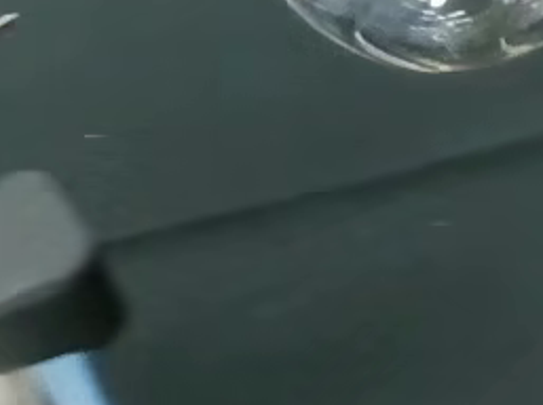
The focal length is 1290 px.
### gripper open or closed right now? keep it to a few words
can't tell, jaws not clearly shown

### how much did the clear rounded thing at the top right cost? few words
can't tell from a photo

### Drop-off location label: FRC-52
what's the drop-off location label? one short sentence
The drop-off location label is FRC-52.

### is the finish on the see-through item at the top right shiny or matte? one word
shiny

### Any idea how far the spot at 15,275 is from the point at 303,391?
5.5 in

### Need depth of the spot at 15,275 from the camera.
9.3 in

